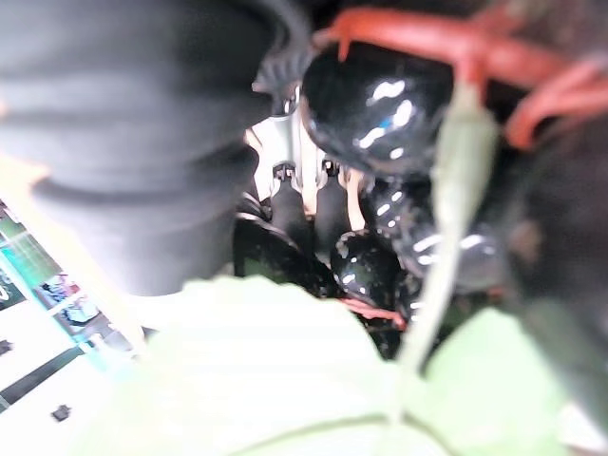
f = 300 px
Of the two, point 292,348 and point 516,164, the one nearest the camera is point 516,164.
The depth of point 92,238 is three inches.
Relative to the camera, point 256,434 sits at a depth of three inches.
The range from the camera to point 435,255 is three inches.
